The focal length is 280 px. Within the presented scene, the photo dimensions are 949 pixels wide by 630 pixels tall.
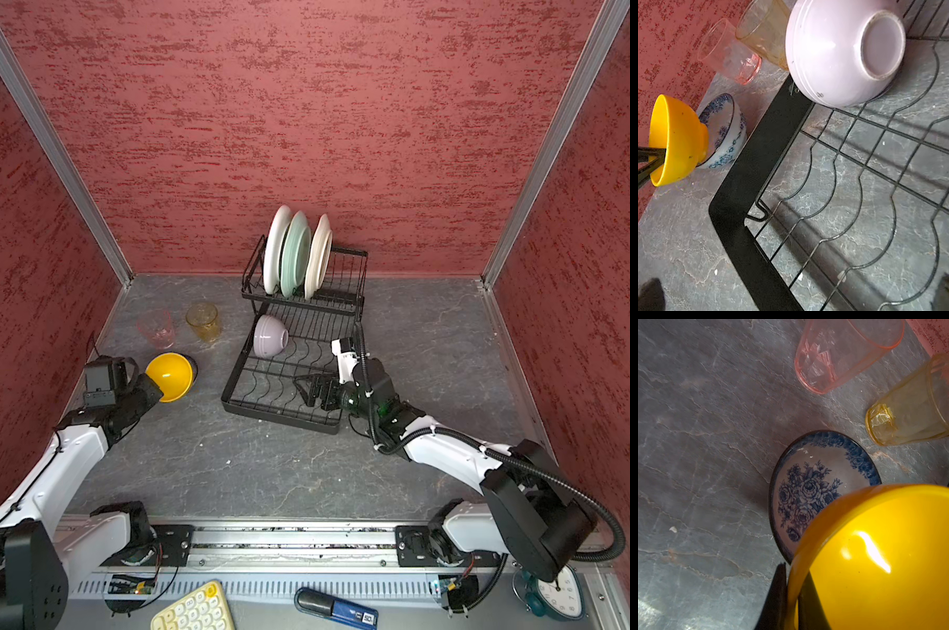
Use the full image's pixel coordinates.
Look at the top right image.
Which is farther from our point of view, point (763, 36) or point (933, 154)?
point (763, 36)

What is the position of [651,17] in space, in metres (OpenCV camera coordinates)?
(-0.318, -0.289, 0.602)

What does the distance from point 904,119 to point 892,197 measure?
0.068 meters

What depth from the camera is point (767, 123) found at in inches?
11.50

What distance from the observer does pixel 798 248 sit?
286 millimetres

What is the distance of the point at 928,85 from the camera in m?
0.246

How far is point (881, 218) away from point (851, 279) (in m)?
0.053

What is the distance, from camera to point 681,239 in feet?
1.509

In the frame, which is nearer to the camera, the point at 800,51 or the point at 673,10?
the point at 800,51

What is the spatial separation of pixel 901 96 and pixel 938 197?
0.318 ft

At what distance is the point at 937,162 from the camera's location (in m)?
0.219

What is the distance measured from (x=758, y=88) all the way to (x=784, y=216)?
24.7cm

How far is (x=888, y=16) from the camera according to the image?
20.7 cm

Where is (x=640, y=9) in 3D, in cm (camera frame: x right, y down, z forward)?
(-33.2, -29.7, 58.7)

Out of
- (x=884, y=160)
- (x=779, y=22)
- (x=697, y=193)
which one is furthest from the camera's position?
(x=697, y=193)

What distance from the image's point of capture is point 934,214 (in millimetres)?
200

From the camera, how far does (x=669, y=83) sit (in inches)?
25.66
